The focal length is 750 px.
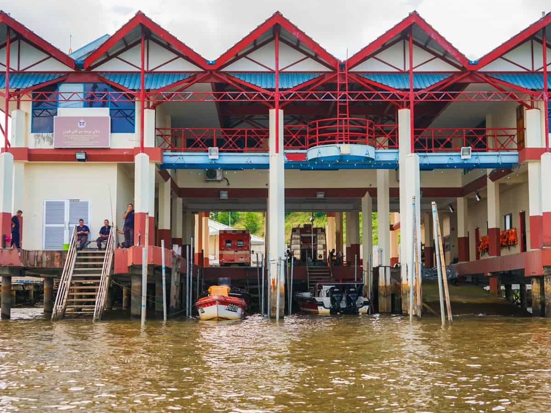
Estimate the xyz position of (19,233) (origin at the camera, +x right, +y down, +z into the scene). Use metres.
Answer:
(-10.07, 1.05, 29.16)

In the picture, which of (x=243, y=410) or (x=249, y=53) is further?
(x=249, y=53)

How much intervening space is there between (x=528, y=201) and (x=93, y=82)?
68.3 ft

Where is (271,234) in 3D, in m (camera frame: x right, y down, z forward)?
(-0.16, 1.12, 30.32)

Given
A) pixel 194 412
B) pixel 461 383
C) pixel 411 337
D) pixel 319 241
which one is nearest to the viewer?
pixel 194 412

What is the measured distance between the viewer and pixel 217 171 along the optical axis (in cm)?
3894

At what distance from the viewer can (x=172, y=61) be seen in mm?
31479

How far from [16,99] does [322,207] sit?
66.6 feet

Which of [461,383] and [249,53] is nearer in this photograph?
[461,383]

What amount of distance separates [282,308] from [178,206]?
12949 mm

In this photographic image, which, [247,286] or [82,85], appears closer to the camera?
[82,85]

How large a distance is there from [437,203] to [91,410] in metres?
37.4

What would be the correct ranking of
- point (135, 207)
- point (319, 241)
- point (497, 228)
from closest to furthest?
point (135, 207), point (497, 228), point (319, 241)

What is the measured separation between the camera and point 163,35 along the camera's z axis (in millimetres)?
30194

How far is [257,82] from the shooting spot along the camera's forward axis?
31.7m

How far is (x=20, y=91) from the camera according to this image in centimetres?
3094

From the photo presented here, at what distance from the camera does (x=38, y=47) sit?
30856mm

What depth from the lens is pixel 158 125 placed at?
112 ft

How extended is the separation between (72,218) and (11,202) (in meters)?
2.52

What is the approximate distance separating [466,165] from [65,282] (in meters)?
17.1

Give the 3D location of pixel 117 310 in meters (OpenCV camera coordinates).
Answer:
(-7.35, 4.85, 34.64)

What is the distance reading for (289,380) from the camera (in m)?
13.4

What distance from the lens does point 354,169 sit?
132 feet
